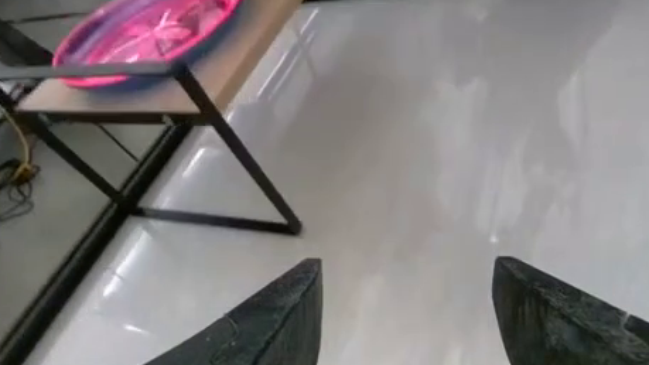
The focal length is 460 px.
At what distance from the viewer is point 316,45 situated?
1.962 feet

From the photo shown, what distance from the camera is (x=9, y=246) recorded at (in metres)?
1.910

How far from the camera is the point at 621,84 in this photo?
15.14 inches

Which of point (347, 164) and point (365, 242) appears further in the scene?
point (347, 164)

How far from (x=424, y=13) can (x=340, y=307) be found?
0.396 meters

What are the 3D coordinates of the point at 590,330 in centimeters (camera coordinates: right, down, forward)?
(3.9, 2.2, 6.3)

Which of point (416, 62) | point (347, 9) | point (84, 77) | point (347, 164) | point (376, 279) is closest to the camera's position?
point (84, 77)

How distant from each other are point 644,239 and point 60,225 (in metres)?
2.040

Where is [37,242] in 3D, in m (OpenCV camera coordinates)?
(-1.110, 0.237, 1.867)

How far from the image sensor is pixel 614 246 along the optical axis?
0.291 m

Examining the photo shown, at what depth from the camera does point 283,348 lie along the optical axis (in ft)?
0.243

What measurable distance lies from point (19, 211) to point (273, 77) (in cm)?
195.4

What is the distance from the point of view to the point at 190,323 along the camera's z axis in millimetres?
372

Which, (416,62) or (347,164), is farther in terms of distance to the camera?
(416,62)

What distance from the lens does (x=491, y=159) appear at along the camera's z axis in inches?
14.91

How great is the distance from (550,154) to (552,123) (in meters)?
0.038

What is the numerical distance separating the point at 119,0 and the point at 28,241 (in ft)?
5.962

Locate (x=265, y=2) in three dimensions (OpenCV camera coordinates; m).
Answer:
(-0.045, -0.140, 0.369)

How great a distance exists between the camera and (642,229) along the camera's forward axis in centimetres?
29.2

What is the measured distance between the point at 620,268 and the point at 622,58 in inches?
8.96

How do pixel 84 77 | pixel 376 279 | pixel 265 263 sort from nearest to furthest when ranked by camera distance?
pixel 84 77
pixel 376 279
pixel 265 263

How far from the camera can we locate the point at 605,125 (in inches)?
14.21

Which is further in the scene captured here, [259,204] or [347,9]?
[347,9]
